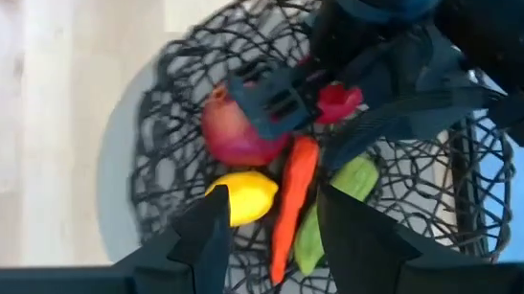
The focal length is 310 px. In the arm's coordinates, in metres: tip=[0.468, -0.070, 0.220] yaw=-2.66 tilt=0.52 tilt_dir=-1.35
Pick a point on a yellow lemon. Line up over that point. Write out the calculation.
Yellow lemon: pixel (242, 197)
Where the gripper would land: (222, 196)
Offset right in the picture: about 0.012 m
Offset up in the picture: about -0.001 m
Picture right, in the arm's axes = (cos(yaw), sin(yaw)) = (cos(-2.66), sin(-2.66)) = (-0.886, -0.463)
Picture up, in the arm's axes = (-sin(yaw), cos(yaw)) = (0.463, -0.886)
Move = offset right * picture right + offset up * picture up = 0.012 * (-0.886, -0.463) + (-0.001) * (0.463, -0.886) = (-0.011, -0.005) m
Goal = tip + move = (0.468, -0.070) + (-0.011, -0.005) = (0.457, -0.075) m
Distance to move = sqrt((-0.011)^2 + (-0.005)^2) = 0.012 m
Lined up before the move (within 0.02 m)? 0.012 < 0.02, so yes
